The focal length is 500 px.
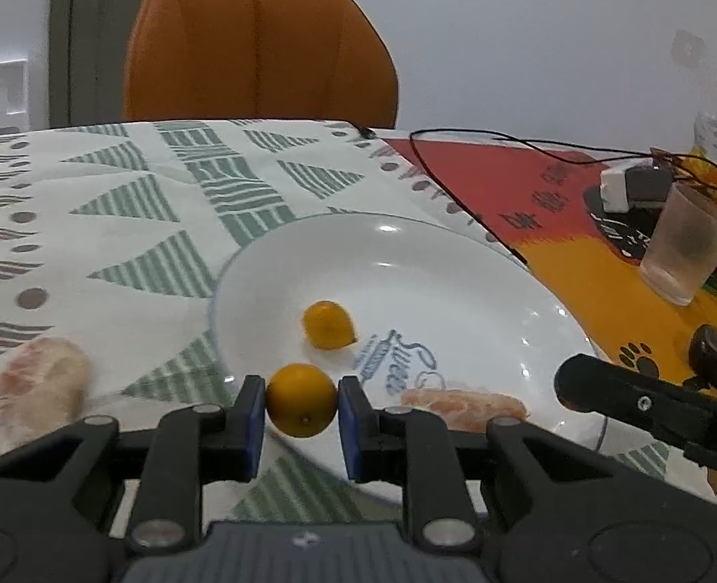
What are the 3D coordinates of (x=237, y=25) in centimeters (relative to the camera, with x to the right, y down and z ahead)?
(-17.8, -40.9, 66.6)

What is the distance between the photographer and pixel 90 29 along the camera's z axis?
121.7 centimetres

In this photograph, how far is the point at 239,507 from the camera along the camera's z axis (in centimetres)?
17.8

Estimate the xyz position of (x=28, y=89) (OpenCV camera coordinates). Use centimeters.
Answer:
(-102.5, -63.7, 121.1)

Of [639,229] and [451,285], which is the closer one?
[451,285]

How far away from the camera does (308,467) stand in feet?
0.66

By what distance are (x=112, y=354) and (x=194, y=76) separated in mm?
541

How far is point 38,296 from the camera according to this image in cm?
22.9

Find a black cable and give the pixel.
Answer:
[516,139]

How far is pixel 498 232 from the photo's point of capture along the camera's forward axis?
0.43 m

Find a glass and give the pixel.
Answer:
(690, 245)

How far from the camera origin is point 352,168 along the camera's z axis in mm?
450

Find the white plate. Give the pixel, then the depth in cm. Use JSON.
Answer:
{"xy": [450, 272], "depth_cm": 30.9}

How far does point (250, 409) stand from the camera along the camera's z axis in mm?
113

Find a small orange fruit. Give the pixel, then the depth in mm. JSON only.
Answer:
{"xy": [328, 324], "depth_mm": 247}

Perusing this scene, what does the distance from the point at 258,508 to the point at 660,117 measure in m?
0.82

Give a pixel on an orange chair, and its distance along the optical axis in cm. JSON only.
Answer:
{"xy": [260, 49], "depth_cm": 71.4}

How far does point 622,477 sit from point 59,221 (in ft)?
1.10

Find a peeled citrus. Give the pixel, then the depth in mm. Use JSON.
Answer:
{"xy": [41, 385], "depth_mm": 178}

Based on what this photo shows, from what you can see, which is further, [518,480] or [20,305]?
[20,305]

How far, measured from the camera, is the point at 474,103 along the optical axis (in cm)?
103.8

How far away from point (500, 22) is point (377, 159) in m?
0.69
